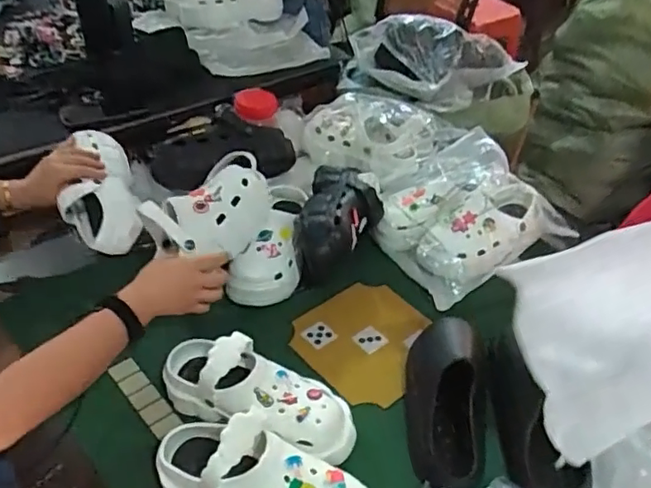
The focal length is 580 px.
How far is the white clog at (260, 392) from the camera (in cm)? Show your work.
Endpoints: (163, 366), (356, 431)
Physical span ≈ 26.8 cm
Span in pixels = √((356 - 163)² + (431 - 366)²) = 204 px
Depth = focal length × physical span / span in pixels = 580 × 26.8 / 204 = 76.2 cm
